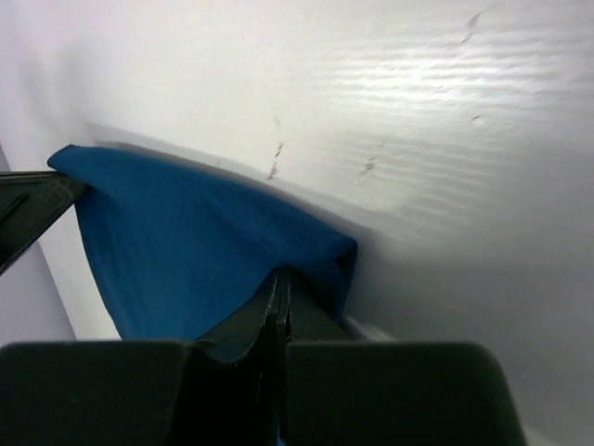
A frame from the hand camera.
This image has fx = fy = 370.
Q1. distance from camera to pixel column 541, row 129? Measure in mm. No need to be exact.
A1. Close to 75 mm.

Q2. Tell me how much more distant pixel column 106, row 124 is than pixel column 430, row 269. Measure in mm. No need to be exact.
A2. Roughly 113 mm farther from the camera.

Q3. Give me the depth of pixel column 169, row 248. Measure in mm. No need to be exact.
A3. It's about 198 mm away.

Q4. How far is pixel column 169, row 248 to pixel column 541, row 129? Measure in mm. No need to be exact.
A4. Straight line: 174 mm.

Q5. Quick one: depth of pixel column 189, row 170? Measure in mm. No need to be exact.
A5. The depth is 169 mm.

